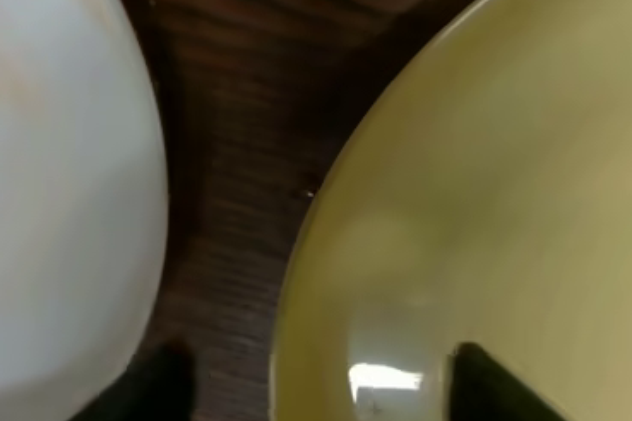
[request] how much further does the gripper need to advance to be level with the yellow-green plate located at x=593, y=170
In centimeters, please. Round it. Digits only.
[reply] 4
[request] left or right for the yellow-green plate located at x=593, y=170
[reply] right
